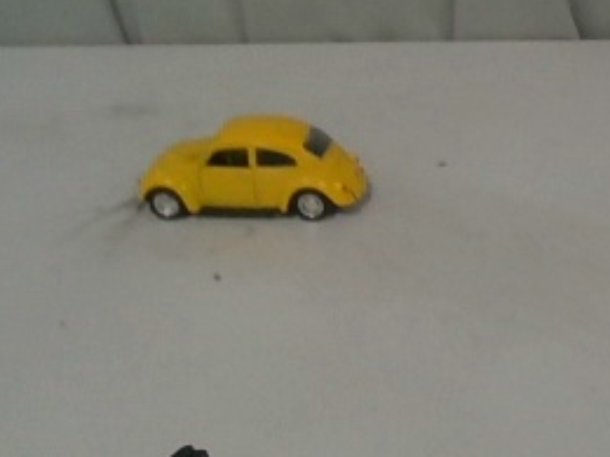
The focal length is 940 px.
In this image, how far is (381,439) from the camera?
0.369 m

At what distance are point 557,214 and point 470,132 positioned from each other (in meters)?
0.117

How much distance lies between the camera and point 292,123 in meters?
0.507

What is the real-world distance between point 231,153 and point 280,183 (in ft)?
0.096

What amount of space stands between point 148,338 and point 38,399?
53mm

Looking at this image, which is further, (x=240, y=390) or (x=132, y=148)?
(x=132, y=148)

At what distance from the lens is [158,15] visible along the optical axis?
731 mm

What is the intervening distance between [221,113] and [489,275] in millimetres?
263

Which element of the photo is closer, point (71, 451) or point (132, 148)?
point (71, 451)

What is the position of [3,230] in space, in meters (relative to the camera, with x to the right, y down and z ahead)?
(-0.161, 0.002, 0.546)

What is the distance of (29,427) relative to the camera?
0.404m

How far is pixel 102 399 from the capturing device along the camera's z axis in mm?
412

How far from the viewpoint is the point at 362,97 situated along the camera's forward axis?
26.04 inches

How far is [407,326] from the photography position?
0.429m

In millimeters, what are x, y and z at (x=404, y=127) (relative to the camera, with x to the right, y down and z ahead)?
(66, -66, 614)

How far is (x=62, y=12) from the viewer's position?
728 millimetres

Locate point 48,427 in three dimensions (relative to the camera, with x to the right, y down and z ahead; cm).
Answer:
(-10.2, 8.1, 40.2)

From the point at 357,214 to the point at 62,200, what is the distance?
175mm

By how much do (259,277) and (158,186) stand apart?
7.9cm

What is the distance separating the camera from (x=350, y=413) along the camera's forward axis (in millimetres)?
384
